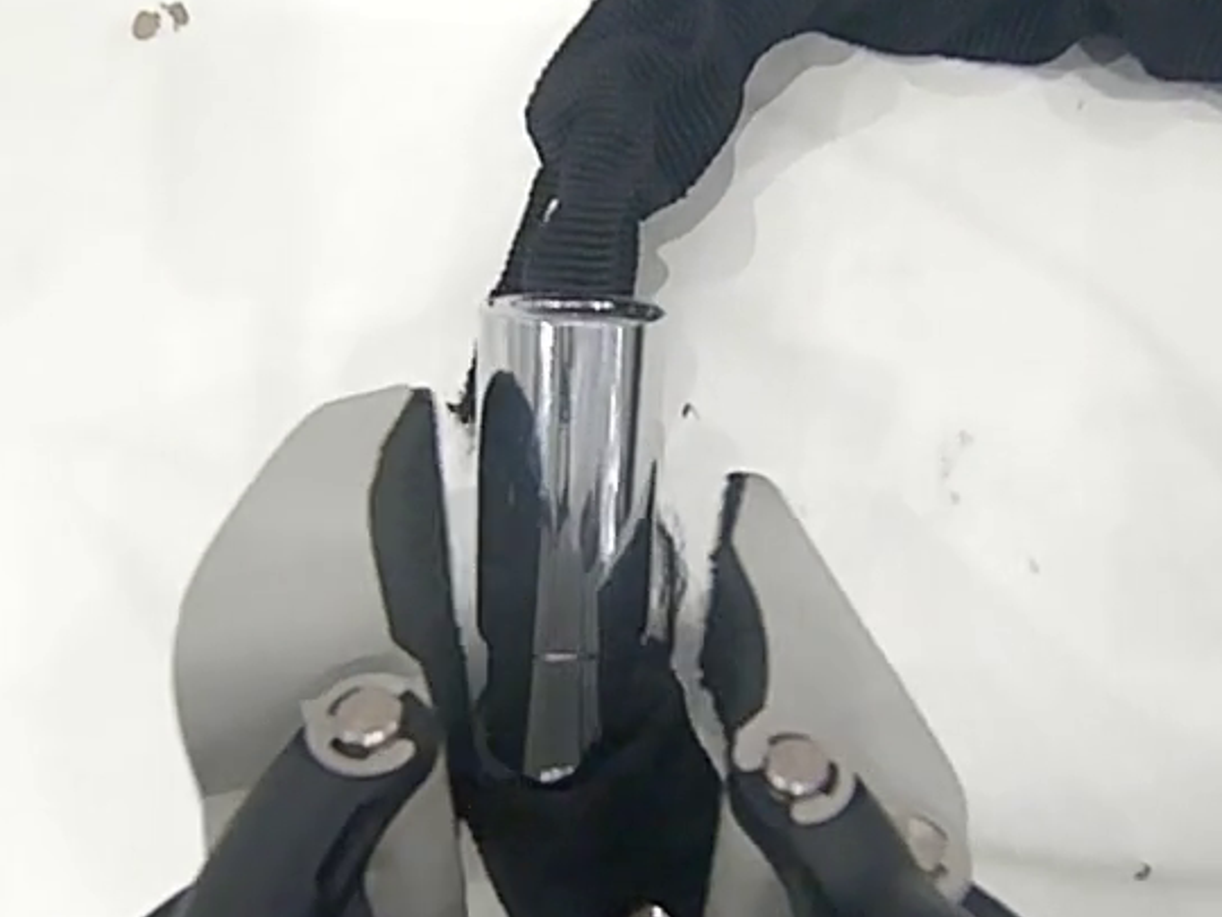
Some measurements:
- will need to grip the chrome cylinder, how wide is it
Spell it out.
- two centimetres
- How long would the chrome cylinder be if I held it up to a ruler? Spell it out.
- five centimetres
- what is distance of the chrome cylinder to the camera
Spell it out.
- eleven centimetres
